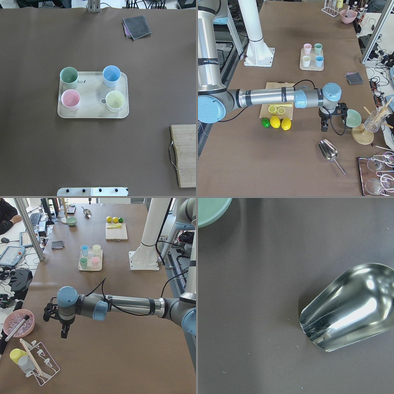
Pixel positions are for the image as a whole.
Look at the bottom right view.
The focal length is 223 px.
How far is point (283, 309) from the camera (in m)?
0.339
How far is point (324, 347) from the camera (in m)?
0.329
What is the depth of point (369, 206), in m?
0.339
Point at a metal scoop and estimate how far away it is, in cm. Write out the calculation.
Pixel: (356, 307)
Endpoints: (351, 268), (375, 335)
Size in pixels = sqrt((375 - 351)**2 + (335 - 268)**2) = 71 px
Actual size ~ 10.0 cm
Depth = focal length * actual size / size in pixels = 223 * 10.0 / 71 = 31.4 cm
